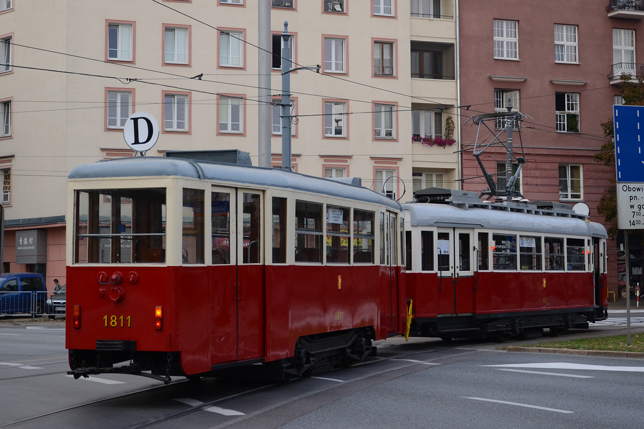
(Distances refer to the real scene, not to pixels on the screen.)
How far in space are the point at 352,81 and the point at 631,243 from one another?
16.7 metres

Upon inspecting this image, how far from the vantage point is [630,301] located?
42.2 metres

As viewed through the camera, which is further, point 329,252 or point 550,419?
point 329,252

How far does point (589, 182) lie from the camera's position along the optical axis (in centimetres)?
4269

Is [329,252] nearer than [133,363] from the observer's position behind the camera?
No

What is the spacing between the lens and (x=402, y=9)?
4009 cm

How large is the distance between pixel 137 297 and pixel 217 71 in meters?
28.1

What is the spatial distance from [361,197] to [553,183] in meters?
29.5

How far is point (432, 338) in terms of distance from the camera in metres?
21.9

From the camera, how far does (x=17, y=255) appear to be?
37438 mm

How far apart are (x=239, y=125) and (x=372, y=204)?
77.2 ft

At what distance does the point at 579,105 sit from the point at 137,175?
36.0 meters

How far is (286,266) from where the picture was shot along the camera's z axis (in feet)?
38.5

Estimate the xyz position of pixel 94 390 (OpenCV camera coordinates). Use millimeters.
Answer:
(-3167, 2450, 12016)

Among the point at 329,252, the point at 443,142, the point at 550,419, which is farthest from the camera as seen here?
the point at 443,142

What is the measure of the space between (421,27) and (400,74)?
262 centimetres

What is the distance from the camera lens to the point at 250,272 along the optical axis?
1109cm

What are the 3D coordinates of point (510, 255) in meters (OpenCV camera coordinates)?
(4.41, 0.96, 20.28)

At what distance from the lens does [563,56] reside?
42594 mm

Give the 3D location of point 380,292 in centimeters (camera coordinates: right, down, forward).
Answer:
(102, 137, 1519)

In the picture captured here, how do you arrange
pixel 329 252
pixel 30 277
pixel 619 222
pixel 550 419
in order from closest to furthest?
pixel 550 419, pixel 329 252, pixel 619 222, pixel 30 277

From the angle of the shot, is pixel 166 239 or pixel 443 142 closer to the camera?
pixel 166 239

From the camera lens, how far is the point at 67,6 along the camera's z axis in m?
35.4
